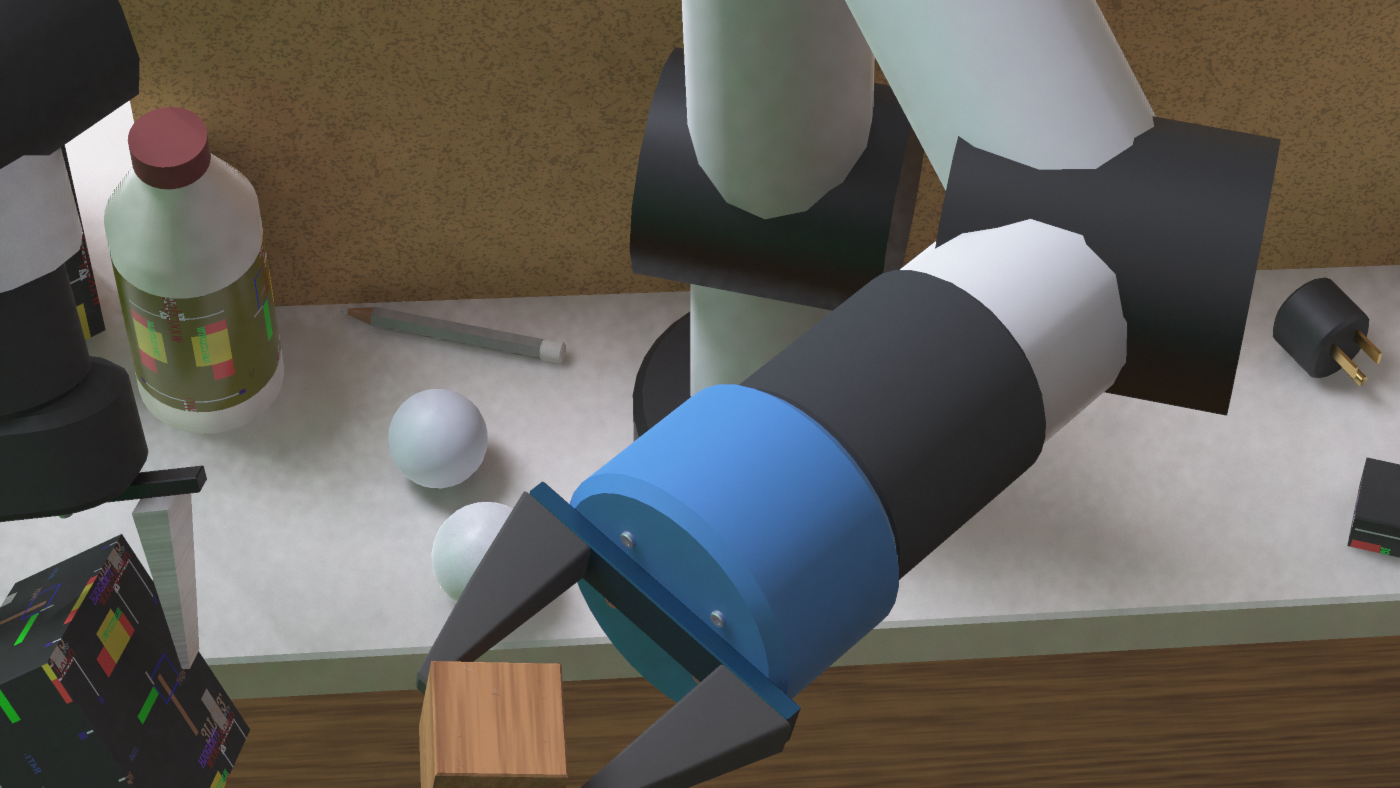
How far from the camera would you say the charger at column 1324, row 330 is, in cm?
143 cm.
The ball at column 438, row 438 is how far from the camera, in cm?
140 cm.
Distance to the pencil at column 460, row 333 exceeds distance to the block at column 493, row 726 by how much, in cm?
54 cm.
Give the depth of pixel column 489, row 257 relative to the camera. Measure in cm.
146 cm.
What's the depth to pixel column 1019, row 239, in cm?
103 cm.
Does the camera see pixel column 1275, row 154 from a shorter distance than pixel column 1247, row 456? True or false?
True.
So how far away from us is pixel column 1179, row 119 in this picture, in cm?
141 cm.
